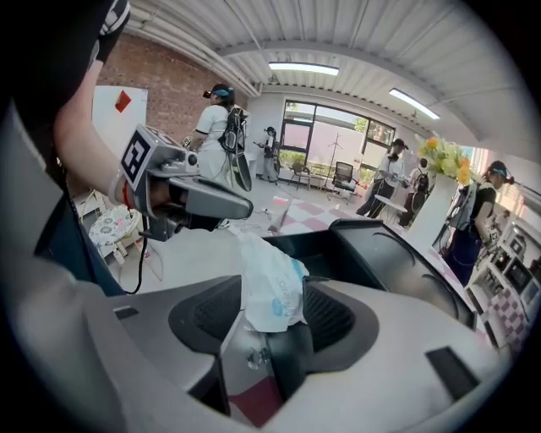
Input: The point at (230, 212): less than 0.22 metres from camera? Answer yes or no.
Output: Yes.
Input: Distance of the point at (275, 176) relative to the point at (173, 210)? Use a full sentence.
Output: The 3D distance between the point at (173, 210) and the point at (275, 176) comes to 3.69 metres.
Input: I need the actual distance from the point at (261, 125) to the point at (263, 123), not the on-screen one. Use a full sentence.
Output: The point at (261, 125) and the point at (263, 123) sit about 0.10 metres from each other.
